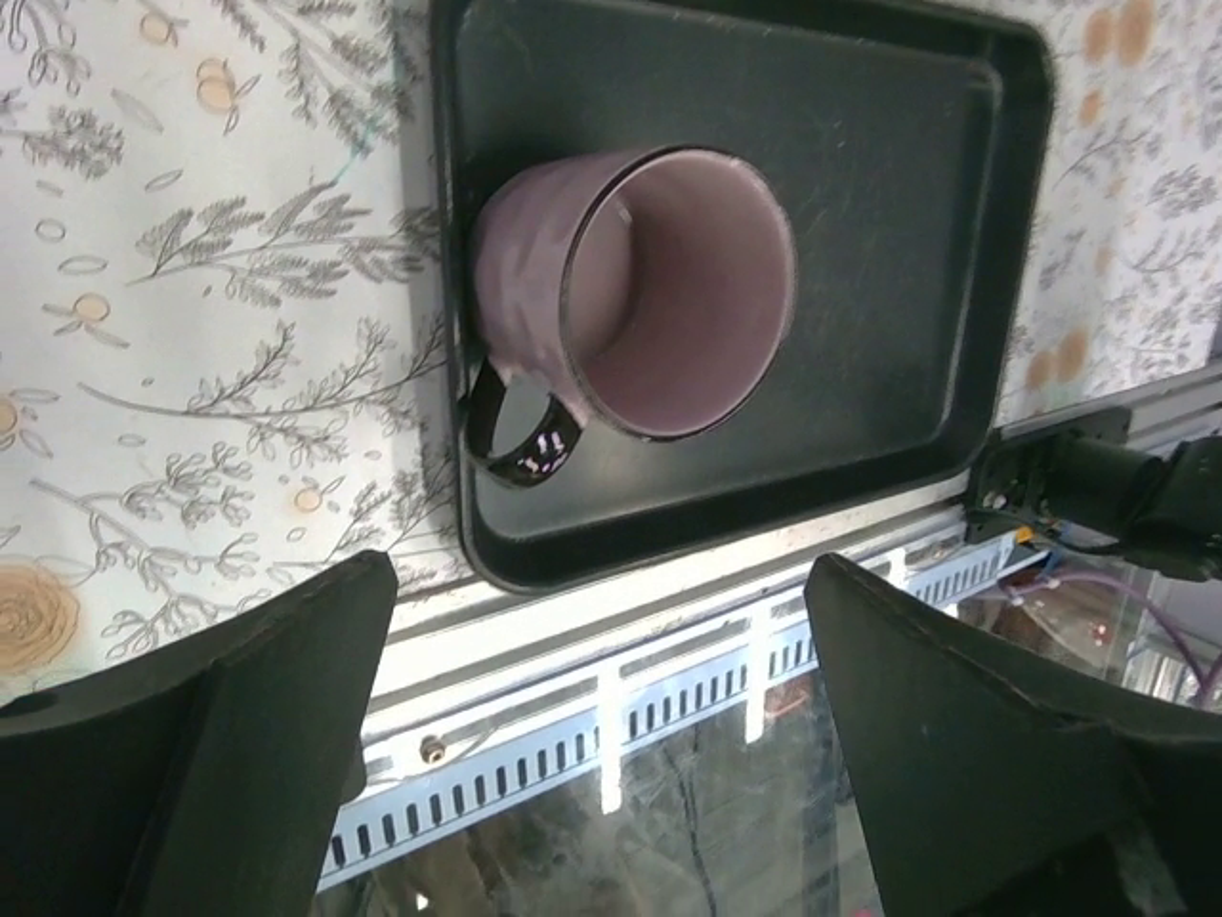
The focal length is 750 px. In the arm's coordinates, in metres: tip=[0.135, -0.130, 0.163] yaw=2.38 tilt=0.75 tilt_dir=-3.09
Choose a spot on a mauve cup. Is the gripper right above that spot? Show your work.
Mauve cup: pixel (634, 272)
Going straight down, the gripper lands at: (376, 395)
Gap right in the picture ≈ 0.107 m
Gap up in the picture ≈ 0.040 m
Picture right, in the arm's axes = (cos(yaw), sin(yaw)) = (cos(2.38), sin(2.38)) = (-0.724, 0.690)
Picture up, in the arm's axes = (-sin(yaw), cos(yaw)) = (-0.690, -0.724)
Move = gap right × picture right + gap up × picture up = 0.107 × (-0.724, 0.690) + 0.040 × (-0.690, -0.724) = (-0.105, 0.045) m
Target = tip + move = (0.135, -0.130) + (-0.105, 0.045) = (0.030, -0.085) m
Distance to move = √((-0.105)² + 0.045²) = 0.114 m
Lined up (within 0.02 m)? 0.114 ≥ 0.02, so no
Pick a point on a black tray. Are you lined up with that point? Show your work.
Black tray: pixel (892, 123)
Going straight down, the gripper lands at: (376, 395)
Gap right in the picture ≈ 0.263 m
Gap up in the picture ≈ 0.104 m
Picture right, in the arm's axes = (cos(yaw), sin(yaw)) = (cos(2.38), sin(2.38)) = (-0.724, 0.690)
Picture up, in the arm's axes = (-sin(yaw), cos(yaw)) = (-0.690, -0.724)
Move = gap right × picture right + gap up × picture up = 0.263 × (-0.724, 0.690) + 0.104 × (-0.690, -0.724) = (-0.262, 0.106) m
Target = tip + move = (0.135, -0.130) + (-0.262, 0.106) = (-0.127, -0.024) m
Distance to move = √((-0.262)² + 0.106²) = 0.283 m
Lined up (within 0.02 m)? 0.283 ≥ 0.02, so no
